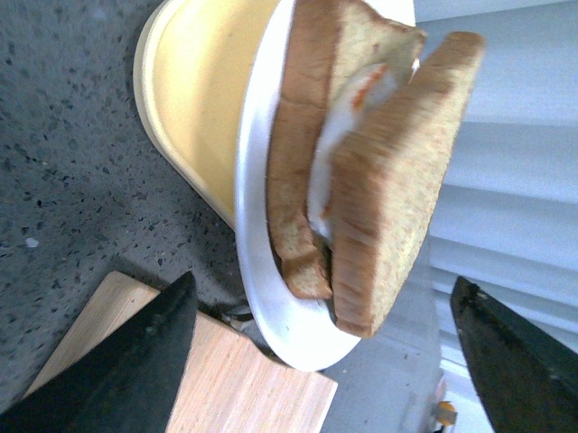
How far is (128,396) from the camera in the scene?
6.9 centimetres

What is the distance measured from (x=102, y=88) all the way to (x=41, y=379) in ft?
0.308

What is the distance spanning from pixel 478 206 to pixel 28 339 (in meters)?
0.515

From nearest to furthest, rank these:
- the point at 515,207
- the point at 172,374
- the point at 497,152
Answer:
the point at 172,374
the point at 497,152
the point at 515,207

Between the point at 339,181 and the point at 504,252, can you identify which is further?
the point at 504,252

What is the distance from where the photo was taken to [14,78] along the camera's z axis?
3.72 inches

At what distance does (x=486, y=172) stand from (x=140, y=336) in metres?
0.457

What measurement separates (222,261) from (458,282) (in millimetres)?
110

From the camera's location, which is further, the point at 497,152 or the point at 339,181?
the point at 497,152

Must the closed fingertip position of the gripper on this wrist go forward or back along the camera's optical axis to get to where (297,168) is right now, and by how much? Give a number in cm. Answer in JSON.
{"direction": "forward", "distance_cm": 2.9}

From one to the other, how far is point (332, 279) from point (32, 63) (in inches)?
4.94

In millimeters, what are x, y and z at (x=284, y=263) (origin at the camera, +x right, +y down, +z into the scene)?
(-2, 18, 155)

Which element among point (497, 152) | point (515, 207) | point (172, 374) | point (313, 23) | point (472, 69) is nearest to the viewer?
point (172, 374)

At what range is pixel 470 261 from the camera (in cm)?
61.5

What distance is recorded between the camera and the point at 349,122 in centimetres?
12.3

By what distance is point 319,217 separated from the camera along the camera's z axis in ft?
0.446

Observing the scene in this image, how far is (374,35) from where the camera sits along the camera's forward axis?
0.137m

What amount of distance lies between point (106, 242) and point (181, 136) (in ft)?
0.149

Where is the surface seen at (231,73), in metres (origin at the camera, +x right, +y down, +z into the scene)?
(-0.023, -0.060, 0.146)

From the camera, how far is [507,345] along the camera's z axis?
79 millimetres

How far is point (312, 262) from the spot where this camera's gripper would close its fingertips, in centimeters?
4.9

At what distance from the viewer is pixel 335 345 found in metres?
0.205

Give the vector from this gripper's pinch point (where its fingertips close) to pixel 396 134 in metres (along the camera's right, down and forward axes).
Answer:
(0.025, -0.049, 0.012)

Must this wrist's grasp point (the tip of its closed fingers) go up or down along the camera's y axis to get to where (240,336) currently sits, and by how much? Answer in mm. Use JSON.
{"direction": "down", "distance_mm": 34}

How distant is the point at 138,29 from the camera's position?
0.396ft

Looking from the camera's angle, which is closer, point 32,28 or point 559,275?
point 32,28

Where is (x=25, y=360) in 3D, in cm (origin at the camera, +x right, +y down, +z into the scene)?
(-8.0, 4.2, 10.9)
